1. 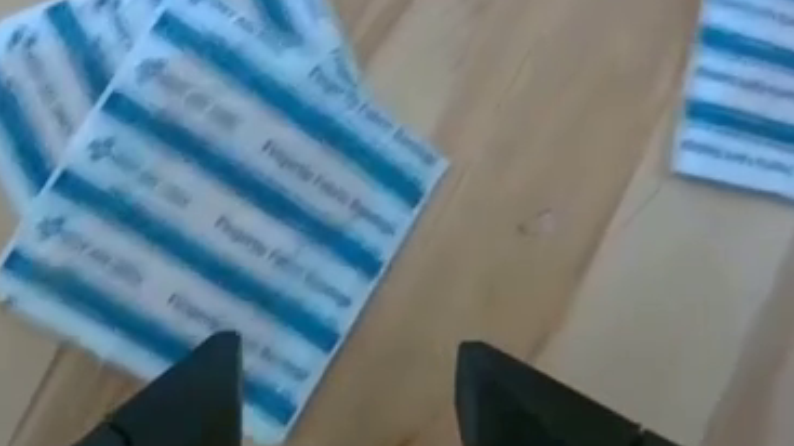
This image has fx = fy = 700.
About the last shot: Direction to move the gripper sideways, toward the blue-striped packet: left.
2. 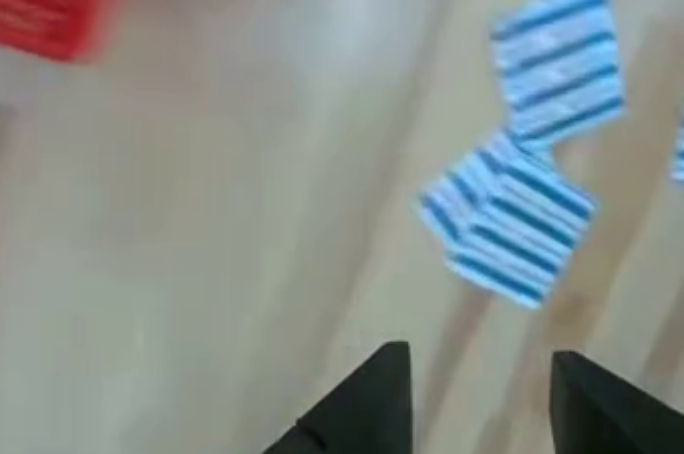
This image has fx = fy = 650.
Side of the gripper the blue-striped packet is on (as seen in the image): right
